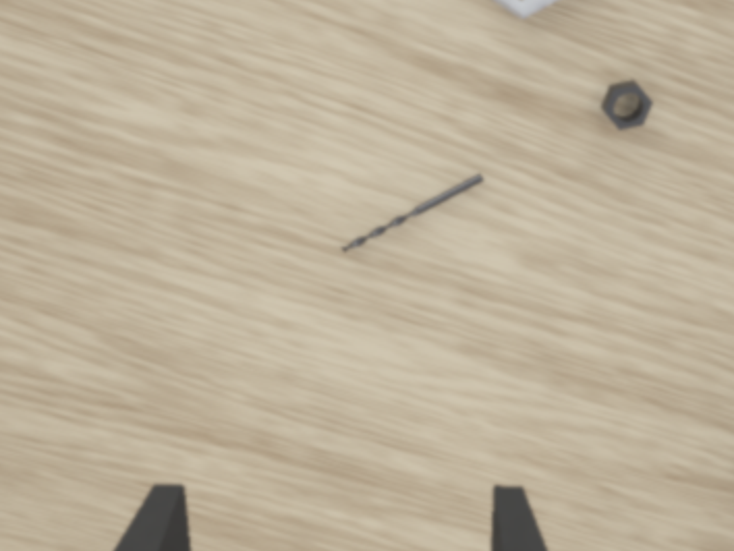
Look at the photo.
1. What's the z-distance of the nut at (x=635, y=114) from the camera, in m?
0.359 m.
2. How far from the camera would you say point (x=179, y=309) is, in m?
0.405 m.
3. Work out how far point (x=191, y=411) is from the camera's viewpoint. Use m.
0.426 m.
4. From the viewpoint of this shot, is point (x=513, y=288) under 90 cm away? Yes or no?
Yes.
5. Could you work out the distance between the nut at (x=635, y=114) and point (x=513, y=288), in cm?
8.7 cm.
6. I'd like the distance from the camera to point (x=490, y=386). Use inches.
16.4 in.
